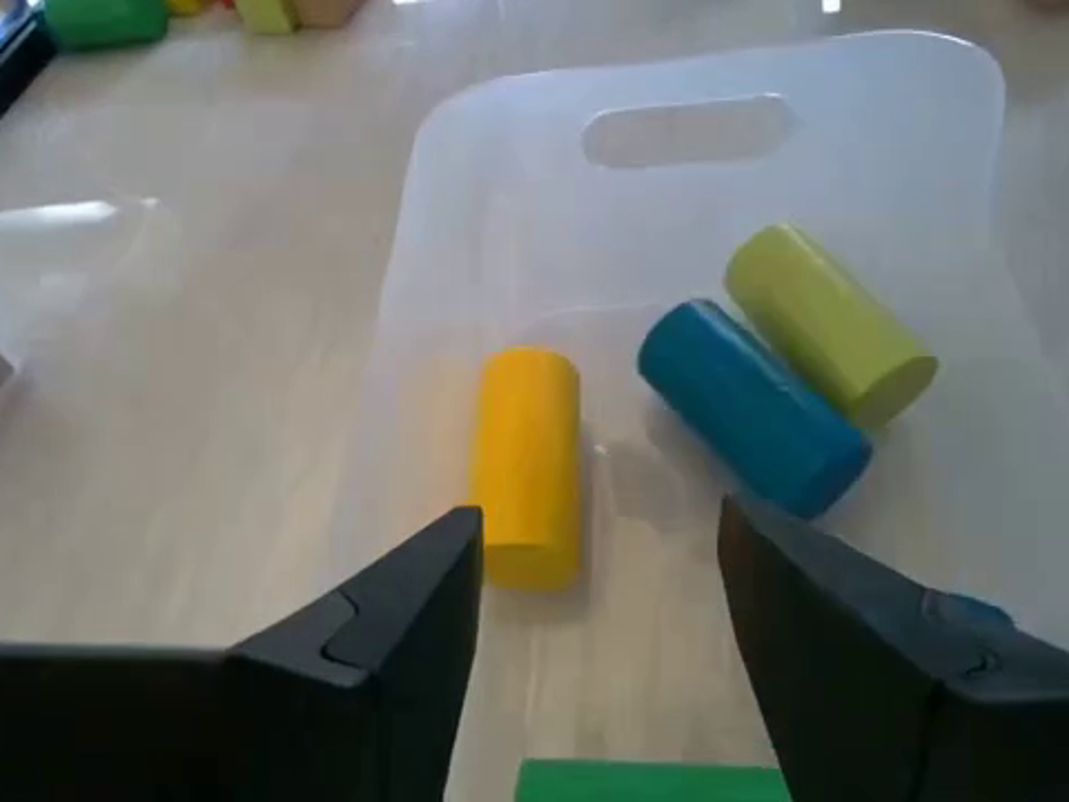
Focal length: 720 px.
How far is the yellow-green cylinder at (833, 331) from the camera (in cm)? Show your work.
Actual span ≈ 6.4 cm
Edge pixels: (742, 245), (910, 404)
Apparent span = √((910 - 742)² + (404 - 245)²) = 231 px
Depth = focal length × actual span / apparent span = 720 × 6.4 / 231 = 19.9 cm
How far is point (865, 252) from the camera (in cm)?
24.3
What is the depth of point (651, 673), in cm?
17.8
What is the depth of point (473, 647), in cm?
9.5
